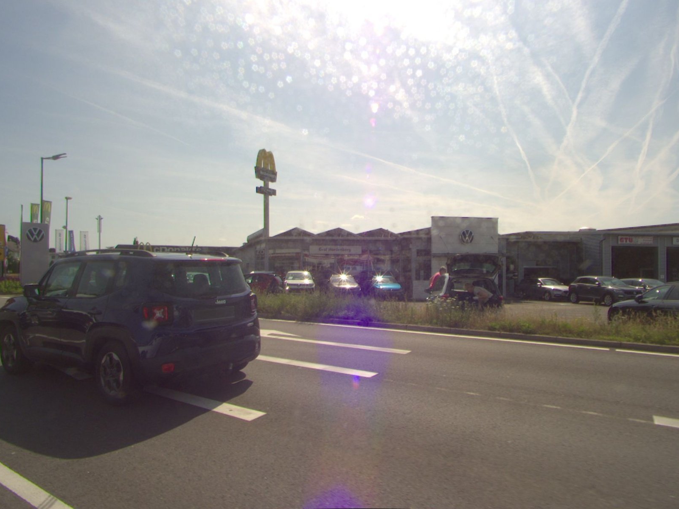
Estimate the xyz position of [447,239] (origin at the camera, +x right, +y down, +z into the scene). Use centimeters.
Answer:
(682, -91, 2590)

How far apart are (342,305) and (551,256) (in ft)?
83.7

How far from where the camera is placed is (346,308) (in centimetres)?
1053

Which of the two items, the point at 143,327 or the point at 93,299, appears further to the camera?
the point at 93,299

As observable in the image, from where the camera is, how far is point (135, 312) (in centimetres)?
440

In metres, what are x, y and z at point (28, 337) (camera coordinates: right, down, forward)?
(-3.98, 1.02, 5.52)

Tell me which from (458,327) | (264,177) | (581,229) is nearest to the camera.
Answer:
(458,327)

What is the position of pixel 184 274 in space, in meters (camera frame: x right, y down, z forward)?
(-1.66, 0.21, 4.56)

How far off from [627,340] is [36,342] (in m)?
9.01

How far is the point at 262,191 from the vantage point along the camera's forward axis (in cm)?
4378

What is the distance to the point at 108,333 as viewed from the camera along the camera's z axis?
441 cm

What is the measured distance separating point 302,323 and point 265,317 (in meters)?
5.01

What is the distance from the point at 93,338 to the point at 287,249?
23.6 meters

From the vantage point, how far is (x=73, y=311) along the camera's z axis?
5007 millimetres

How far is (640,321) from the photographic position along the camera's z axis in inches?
292

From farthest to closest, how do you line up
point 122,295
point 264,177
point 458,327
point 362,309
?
point 264,177 > point 362,309 > point 458,327 > point 122,295

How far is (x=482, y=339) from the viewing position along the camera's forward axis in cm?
782

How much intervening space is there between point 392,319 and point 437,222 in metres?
17.2

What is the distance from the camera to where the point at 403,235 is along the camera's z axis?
1269 inches

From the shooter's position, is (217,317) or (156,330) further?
(217,317)

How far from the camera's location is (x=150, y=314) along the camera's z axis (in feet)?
13.9

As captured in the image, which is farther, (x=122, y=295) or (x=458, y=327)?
(x=458, y=327)

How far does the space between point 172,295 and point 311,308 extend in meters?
6.71
